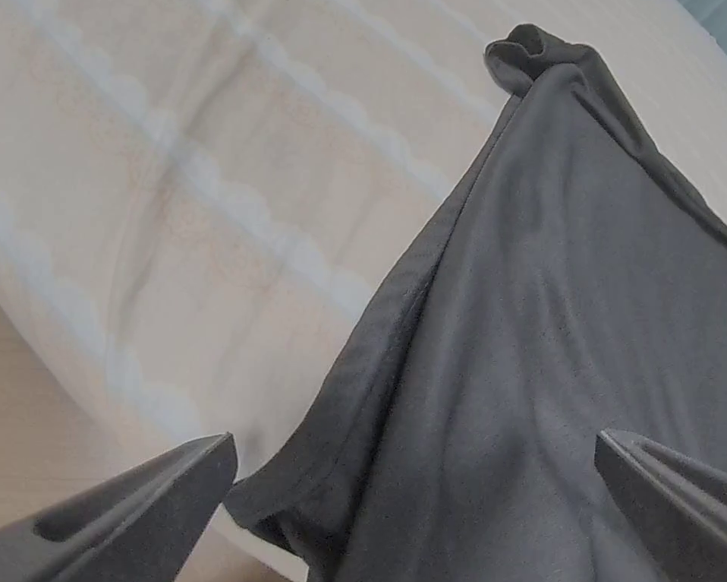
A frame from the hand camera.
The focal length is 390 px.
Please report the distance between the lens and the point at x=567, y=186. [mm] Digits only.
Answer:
211
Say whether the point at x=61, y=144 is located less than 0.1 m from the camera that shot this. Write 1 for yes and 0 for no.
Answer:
0
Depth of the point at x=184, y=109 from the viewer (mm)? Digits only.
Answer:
159
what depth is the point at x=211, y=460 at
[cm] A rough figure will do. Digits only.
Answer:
9
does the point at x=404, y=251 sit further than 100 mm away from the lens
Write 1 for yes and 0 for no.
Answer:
1
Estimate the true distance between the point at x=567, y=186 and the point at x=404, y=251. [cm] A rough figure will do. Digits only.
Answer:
12
